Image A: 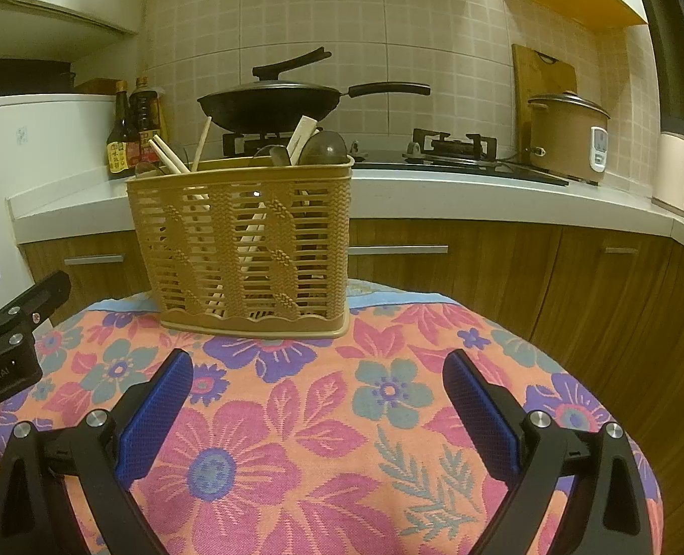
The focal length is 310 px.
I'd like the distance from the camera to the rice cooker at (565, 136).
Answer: 60.3 centimeters.
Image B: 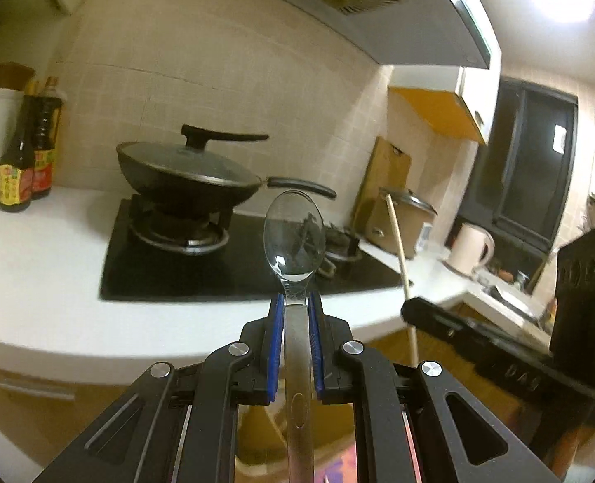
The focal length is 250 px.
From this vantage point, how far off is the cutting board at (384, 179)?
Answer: 113.8 centimeters.
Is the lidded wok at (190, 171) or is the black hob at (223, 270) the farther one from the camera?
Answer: The black hob.
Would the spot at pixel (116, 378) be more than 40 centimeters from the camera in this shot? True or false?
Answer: False.
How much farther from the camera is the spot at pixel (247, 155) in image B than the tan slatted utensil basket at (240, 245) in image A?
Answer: 56.3 centimeters.
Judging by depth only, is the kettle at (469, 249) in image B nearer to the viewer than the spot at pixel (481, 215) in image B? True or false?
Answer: True.
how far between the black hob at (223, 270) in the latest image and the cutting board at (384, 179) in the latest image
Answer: 96.7 centimeters.
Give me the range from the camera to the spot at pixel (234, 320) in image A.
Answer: 25.5 centimeters.
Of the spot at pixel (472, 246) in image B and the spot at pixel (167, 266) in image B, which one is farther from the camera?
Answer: The spot at pixel (472, 246) in image B.
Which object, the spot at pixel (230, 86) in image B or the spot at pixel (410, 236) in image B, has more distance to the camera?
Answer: The spot at pixel (410, 236) in image B.
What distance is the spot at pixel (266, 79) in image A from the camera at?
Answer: 55.9 centimeters.
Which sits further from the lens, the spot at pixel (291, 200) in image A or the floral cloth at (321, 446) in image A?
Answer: The spot at pixel (291, 200) in image A.
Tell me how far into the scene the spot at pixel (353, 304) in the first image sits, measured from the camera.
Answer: 30.9 centimeters.
